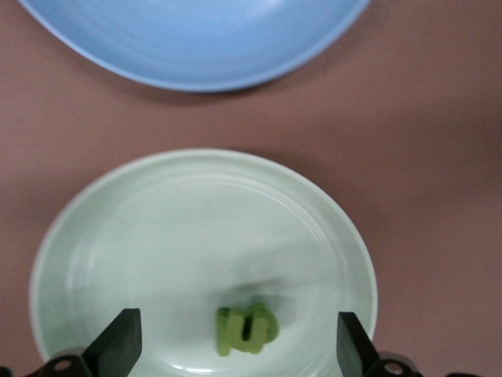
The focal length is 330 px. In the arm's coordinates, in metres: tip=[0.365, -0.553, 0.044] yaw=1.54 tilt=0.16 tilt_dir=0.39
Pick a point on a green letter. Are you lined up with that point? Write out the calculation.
Green letter: pixel (245, 329)
Going straight down, the gripper lands at: (239, 283)
Error right in the image ≈ 0.003 m
Error up in the image ≈ -0.025 m
Image right, in the arm's axes = (cos(yaw), sin(yaw)) = (cos(1.54), sin(1.54)) = (0.031, 1.000)
Image up, in the arm's axes = (-sin(yaw), cos(yaw)) = (-1.000, 0.031)
Move = error right × image right + error up × image up = 0.003 × (0.031, 1.000) + (-0.025) × (-1.000, 0.031) = (0.025, 0.002) m
New position = tip + move = (0.365, -0.553) + (0.025, 0.002) = (0.390, -0.551) m
Distance to move = √(0.025² + 0.002²) = 0.025 m
Lined up (within 0.02 m)? 0.025 ≥ 0.02, so no
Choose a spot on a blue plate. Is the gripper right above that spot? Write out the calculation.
Blue plate: pixel (197, 43)
Going straight down, the gripper lands at: (239, 283)
Error right in the image ≈ -0.016 m
Error up in the image ≈ 0.137 m
Image right, in the arm's axes = (cos(yaw), sin(yaw)) = (cos(1.54), sin(1.54)) = (0.031, 1.000)
Image up, in the arm's axes = (-sin(yaw), cos(yaw)) = (-1.000, 0.031)
Move = error right × image right + error up × image up = -0.016 × (0.031, 1.000) + 0.137 × (-1.000, 0.031) = (-0.137, -0.012) m
New position = tip + move = (0.365, -0.553) + (-0.137, -0.012) = (0.228, -0.565) m
Distance to move = √((-0.137)² + (-0.012)²) = 0.138 m
Lined up (within 0.02 m)? 0.138 ≥ 0.02, so no
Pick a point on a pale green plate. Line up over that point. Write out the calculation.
Pale green plate: pixel (154, 241)
Going straight down, the gripper lands at: (239, 283)
Error right in the image ≈ -0.050 m
Error up in the image ≈ 0.030 m
Image right, in the arm's axes = (cos(yaw), sin(yaw)) = (cos(1.54), sin(1.54)) = (0.031, 1.000)
Image up, in the arm's axes = (-sin(yaw), cos(yaw)) = (-1.000, 0.031)
Move = error right × image right + error up × image up = -0.050 × (0.031, 1.000) + 0.030 × (-1.000, 0.031) = (-0.032, -0.049) m
New position = tip + move = (0.365, -0.553) + (-0.032, -0.049) = (0.333, -0.602) m
Distance to move = √((-0.032)² + (-0.049)²) = 0.059 m
Already lined up (within 0.02 m)? 0.059 ≥ 0.02, so no
